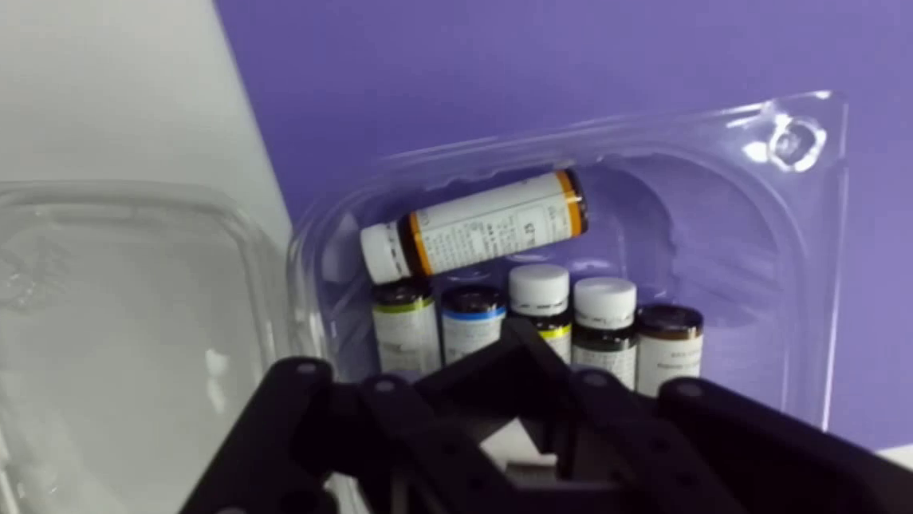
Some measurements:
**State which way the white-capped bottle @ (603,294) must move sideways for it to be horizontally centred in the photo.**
left

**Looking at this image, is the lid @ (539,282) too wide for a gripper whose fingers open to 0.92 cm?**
yep

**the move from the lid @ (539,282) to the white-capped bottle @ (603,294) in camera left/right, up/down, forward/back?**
right by 2.3 cm, then down by 0.4 cm, then forward by 0.3 cm

